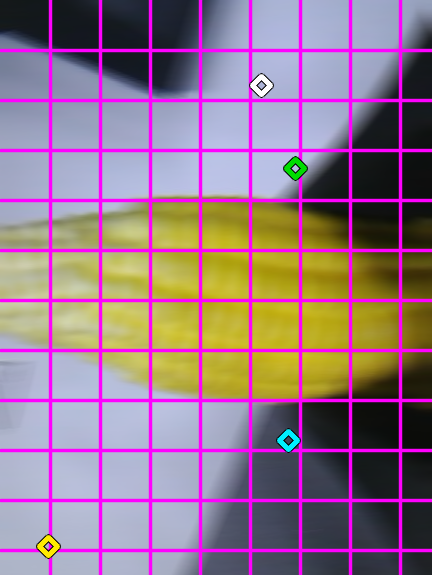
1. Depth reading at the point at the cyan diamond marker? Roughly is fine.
73 centimeters
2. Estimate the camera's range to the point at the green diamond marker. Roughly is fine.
63 centimeters
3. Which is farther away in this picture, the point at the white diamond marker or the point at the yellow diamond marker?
The point at the yellow diamond marker
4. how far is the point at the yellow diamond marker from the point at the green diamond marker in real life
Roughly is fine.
59 centimeters
